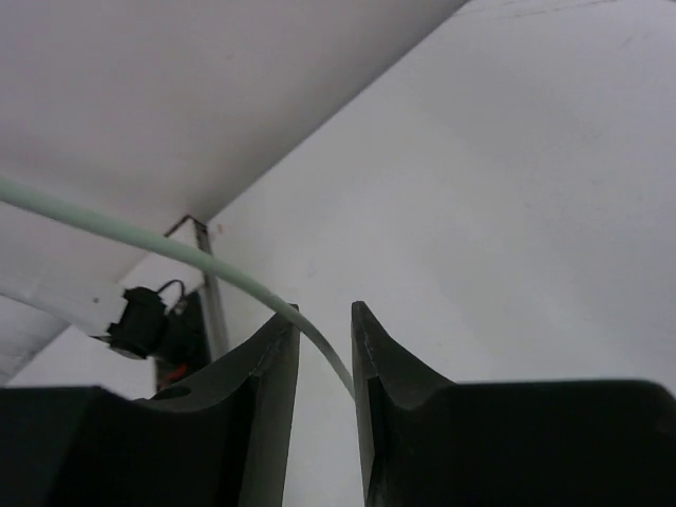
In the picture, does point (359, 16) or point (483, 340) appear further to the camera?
point (359, 16)

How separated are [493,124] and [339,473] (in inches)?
17.43

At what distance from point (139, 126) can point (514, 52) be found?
23.74 inches

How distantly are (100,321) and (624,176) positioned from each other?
599mm

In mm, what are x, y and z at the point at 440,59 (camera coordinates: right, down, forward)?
(156, -305, 642)

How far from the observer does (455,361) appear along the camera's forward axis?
40.5 cm

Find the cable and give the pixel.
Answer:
(211, 264)

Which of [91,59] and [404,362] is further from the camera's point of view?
[91,59]

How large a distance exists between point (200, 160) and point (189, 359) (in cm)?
38.3

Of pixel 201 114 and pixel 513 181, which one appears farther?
pixel 201 114

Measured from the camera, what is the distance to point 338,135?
2.286 feet

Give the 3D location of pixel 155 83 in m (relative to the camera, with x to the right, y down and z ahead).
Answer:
(-0.303, -0.284, 0.680)

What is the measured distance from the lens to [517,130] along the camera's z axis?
497 mm

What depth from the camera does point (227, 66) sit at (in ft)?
2.302

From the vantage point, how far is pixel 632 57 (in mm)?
458

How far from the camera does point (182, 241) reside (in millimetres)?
803

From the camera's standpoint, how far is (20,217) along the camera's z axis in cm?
73.5

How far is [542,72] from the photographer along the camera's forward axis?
0.518 metres
